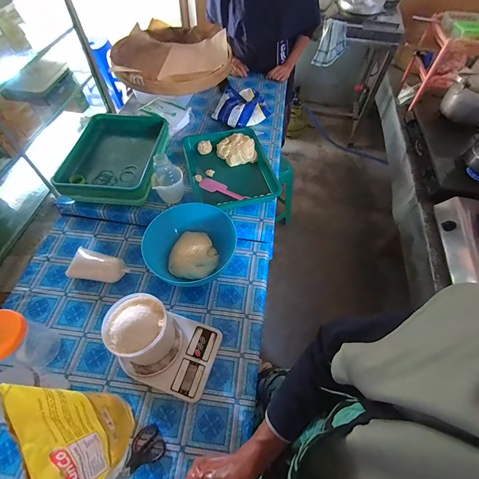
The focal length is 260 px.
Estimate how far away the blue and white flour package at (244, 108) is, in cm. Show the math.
Edges: (222, 93), (268, 117)
Physical size: about 20.7 cm
Apparent size = sqrt((268 - 222)^2 + (117 - 93)^2) = 52 px
Depth = focal length * physical size / apparent size = 260 * 20.7 / 52 = 103.5 cm
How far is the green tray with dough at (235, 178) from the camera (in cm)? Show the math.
Edges: (188, 176), (268, 160)
Physical size: about 27.4 cm
Apparent size = sqrt((268 - 188)^2 + (176 - 160)^2) = 82 px
Depth = focal length * physical size / apparent size = 260 * 27.4 / 82 = 86.9 cm
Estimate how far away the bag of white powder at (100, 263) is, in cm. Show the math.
Edges: (71, 261), (123, 276)
Physical size: about 14.9 cm
Apparent size = sqrt((123 - 71)^2 + (276 - 261)^2) = 54 px
Depth = focal length * physical size / apparent size = 260 * 14.9 / 54 = 71.7 cm
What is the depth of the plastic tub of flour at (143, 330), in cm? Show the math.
Edges: (101, 329), (176, 329)
Physical size: about 16.2 cm
Apparent size = 176 - 101 = 75 px
Depth = focal length * physical size / apparent size = 260 * 16.2 / 75 = 56.2 cm
